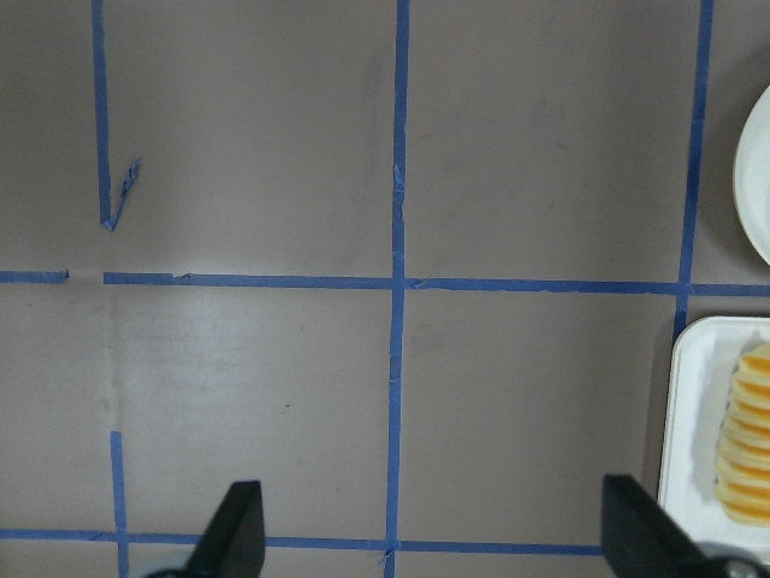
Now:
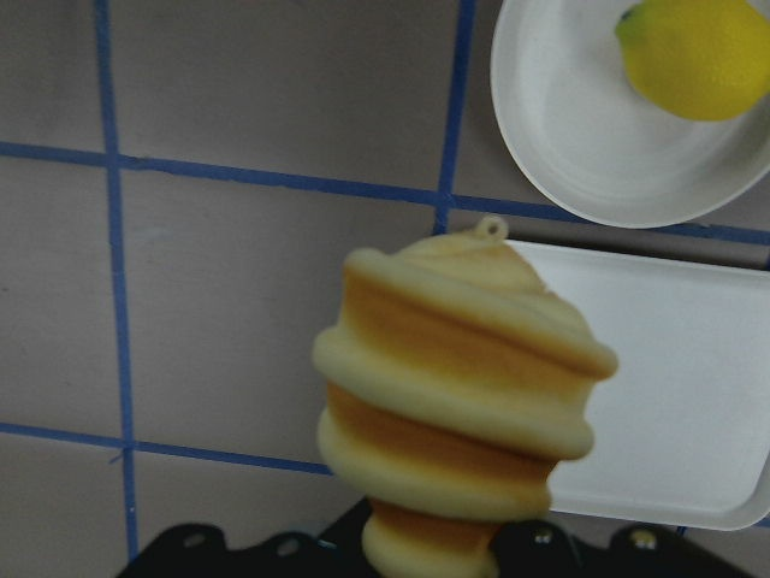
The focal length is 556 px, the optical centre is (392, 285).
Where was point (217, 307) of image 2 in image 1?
[483, 403]
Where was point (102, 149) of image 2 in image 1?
[390, 275]
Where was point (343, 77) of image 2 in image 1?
[596, 198]
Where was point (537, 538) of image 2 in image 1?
on the gripper
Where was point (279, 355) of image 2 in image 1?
[539, 442]
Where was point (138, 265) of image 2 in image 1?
[414, 372]
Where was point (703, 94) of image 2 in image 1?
out of view
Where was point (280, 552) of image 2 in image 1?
on the gripper
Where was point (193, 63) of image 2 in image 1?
[472, 198]
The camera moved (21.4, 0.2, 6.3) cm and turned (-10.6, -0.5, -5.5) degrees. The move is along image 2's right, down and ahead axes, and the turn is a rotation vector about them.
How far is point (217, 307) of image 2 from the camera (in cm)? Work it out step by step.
Match in image 1: (483, 403)
Lens distortion: small
With the camera's turn undone = (483, 403) rotated by (10.6, 0.5, 5.5) degrees = (479, 307)
Parallax in x = 479 − 217 = 262 px
Pixels from centre = 479 − 392 = 87 px
Depth = (focal length × move right − pixels from centre × move ahead) ÷ parallax = (556 × 21.4 − 87 × 6.3) ÷ 262 = (11898.4 − 548.1) ÷ 262 = 11350.3 ÷ 262 = 43.3 cm
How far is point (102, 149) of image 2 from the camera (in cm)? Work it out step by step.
Match in image 1: (390, 275)
Lens distortion: small
With the camera's turn undone = (390, 275) rotated by (10.6, 0.5, 5.5) degrees = (401, 171)
Parallax in x = 401 − 102 = 299 px
Pixels from centre = 401 − 392 = 9 px
Depth = (focal length × move right − pixels from centre × move ahead) ÷ parallax = (556 × 21.4 − 9 × 6.3) ÷ 299 = (11898.4 − 56.7) ÷ 299 = 11841.7 ÷ 299 = 39.6 cm
